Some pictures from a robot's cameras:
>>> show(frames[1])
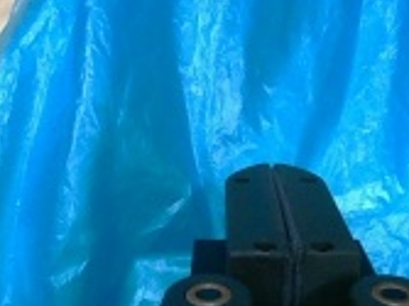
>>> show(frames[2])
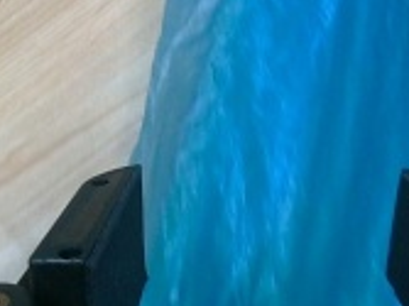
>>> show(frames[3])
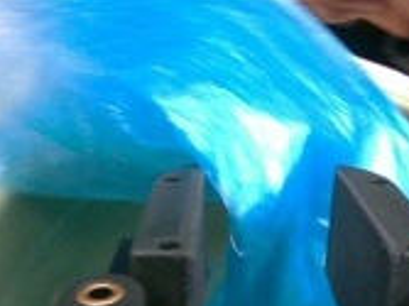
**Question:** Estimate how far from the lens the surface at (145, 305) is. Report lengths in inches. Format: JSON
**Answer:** {"result_in": 2.7}

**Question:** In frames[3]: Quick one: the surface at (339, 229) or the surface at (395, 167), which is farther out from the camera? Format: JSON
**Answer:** {"result": "surface at (395, 167)"}

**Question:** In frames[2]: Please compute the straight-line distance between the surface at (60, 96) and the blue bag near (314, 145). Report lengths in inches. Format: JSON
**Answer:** {"result_in": 3.3}

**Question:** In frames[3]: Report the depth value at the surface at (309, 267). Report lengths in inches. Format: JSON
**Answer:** {"result_in": 4.7}

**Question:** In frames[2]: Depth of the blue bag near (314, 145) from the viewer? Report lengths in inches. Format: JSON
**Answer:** {"result_in": 6.7}

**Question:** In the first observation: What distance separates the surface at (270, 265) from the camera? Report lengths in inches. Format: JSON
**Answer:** {"result_in": 3.1}

